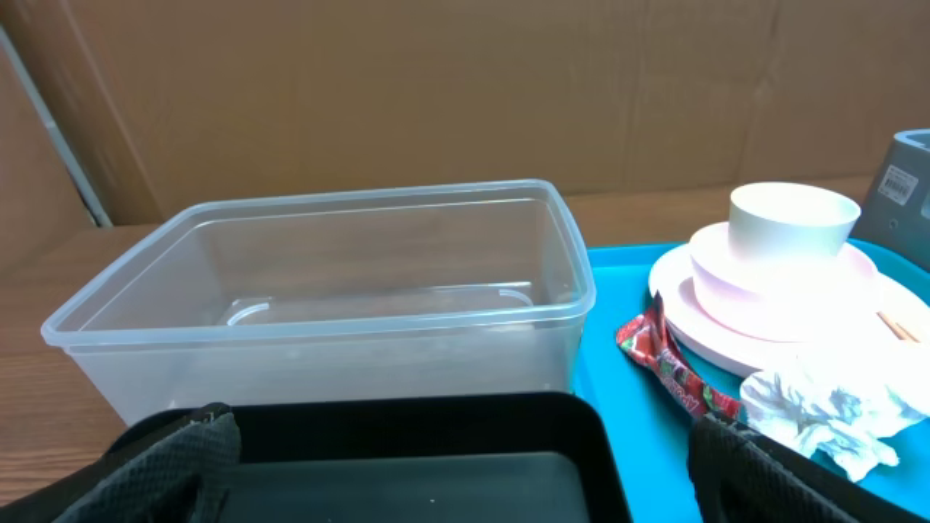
I need the approach-axis distance from the fingertips to the chopstick located at 895,326. (in cm) Round it.
Answer: 18
If the gripper were to line up with the chopstick located at 895,326, would it shift left or right?
Answer: right
